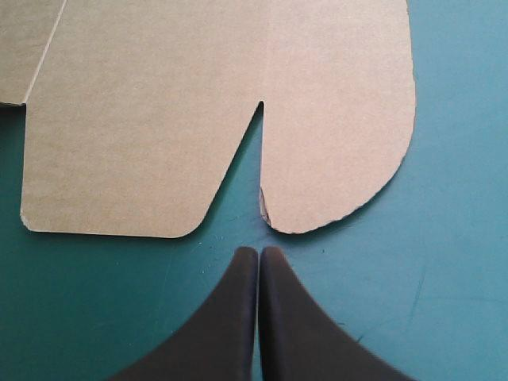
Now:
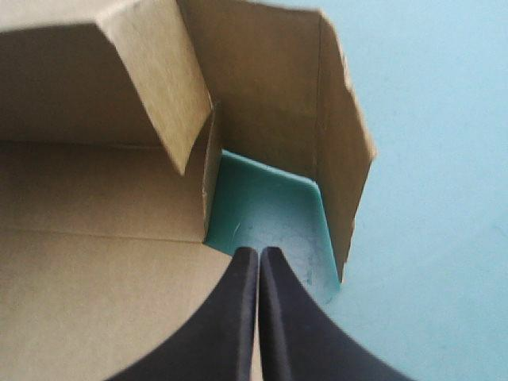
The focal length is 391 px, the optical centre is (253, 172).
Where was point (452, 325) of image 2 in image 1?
out of view
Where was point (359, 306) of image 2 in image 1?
[410, 171]
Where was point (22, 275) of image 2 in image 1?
out of view
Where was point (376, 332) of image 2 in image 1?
[433, 201]
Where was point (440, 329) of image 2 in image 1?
out of view
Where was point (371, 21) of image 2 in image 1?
out of view
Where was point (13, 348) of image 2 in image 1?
out of view
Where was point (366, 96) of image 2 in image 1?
out of view
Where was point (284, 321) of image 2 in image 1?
on the gripper
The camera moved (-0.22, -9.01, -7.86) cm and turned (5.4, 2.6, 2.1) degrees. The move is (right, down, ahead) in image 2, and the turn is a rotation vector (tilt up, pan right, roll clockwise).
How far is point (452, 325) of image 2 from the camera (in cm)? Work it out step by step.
Match in image 1: out of view, so can't triangulate
Depth ≈ 30.5 cm
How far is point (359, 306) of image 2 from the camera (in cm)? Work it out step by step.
Match in image 1: (410, 171)
Lens distortion: small
Without the rotation = (410, 171) rotated by (-5.4, -2.6, -2.1) degrees = (391, 202)
Disparity in y = 202 − 306 = -104 px
Pixels from centre = 202 − 172 = 30 px
Depth = (focal length × move down − pixels from centre × move ahead) ÷ disparity = (391 × (-9.01) − 30 × (-7.86)) ÷ (-104) = (-3522.91 − (-235.8)) ÷ (-104) = -3287.11 ÷ (-104) = 31.6 cm
